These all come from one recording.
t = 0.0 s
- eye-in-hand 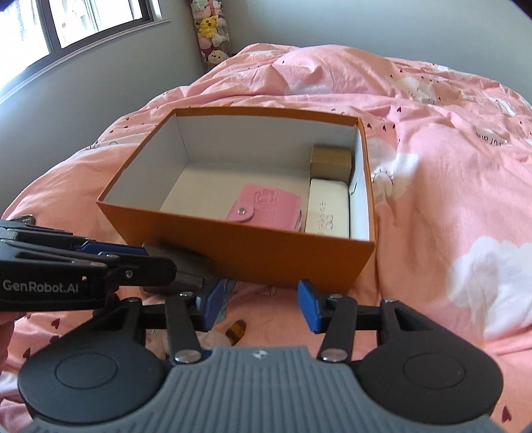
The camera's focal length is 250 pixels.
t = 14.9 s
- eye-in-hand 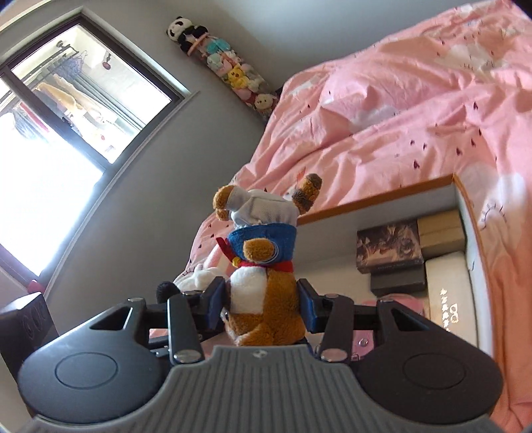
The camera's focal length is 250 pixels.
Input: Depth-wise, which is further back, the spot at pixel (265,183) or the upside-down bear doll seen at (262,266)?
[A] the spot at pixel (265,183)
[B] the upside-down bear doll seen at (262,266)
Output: [A]
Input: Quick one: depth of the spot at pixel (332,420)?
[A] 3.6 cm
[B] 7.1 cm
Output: [A]
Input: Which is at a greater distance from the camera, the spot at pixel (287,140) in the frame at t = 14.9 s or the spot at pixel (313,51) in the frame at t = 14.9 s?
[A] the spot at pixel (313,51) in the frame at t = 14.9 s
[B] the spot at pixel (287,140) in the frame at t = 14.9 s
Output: [A]
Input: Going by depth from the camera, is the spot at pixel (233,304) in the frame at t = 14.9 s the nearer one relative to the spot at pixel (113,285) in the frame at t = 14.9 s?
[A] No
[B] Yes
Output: [B]
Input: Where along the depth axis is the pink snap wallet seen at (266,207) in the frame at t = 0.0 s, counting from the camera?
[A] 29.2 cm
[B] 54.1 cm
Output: [A]
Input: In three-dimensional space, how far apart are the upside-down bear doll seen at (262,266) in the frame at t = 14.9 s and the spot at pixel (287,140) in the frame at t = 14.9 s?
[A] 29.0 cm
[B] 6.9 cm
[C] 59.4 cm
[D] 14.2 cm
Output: [C]
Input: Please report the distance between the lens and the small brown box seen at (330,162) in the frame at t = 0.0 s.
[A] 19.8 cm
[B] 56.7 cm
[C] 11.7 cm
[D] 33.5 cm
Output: [D]
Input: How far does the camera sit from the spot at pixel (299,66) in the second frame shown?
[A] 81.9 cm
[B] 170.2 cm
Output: [B]
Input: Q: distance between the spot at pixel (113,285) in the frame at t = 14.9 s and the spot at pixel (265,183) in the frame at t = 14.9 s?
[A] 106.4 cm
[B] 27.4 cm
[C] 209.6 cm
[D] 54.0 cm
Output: [A]
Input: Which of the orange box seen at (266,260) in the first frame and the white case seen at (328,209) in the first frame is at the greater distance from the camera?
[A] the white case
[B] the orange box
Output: [A]
